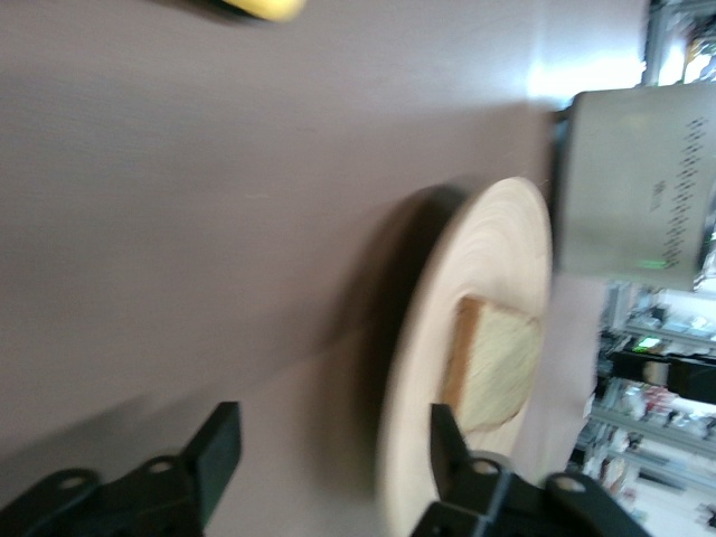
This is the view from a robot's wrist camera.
Which of these is closer to the viewer: the spot at pixel <388, 182> or the spot at pixel <22, 415>?
Answer: The spot at pixel <388, 182> and the spot at pixel <22, 415> differ in depth, and the closer of them is the spot at pixel <22, 415>.
How far away does the spot at pixel <437, 143> sit from the point where this was shot?
Answer: The estimated depth of the spot at pixel <437, 143> from the camera is 308 mm.
Tell me which of the spot at pixel <165, 300> and the spot at pixel <324, 168> sits nearer to the lens.
Answer: Of the spot at pixel <165, 300> and the spot at pixel <324, 168>, the lower depth value goes to the spot at pixel <165, 300>.
What's the z-distance of the spot at pixel <137, 26> from the camera?
Answer: The camera is separated from the spot at pixel <137, 26> by 138 mm.
